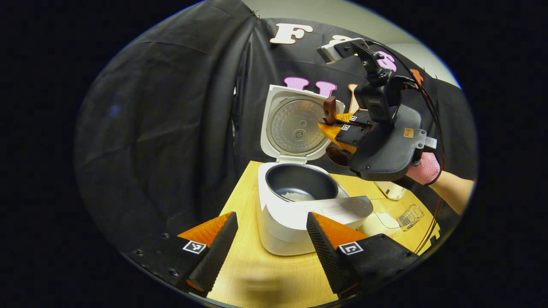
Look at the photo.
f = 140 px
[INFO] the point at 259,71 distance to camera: 0.63 meters.
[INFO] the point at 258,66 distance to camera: 0.61 meters.
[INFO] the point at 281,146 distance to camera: 0.39 meters.
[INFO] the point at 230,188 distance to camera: 0.80 meters.
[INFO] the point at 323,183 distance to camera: 0.37 meters.
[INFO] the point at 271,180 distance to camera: 0.36 meters.
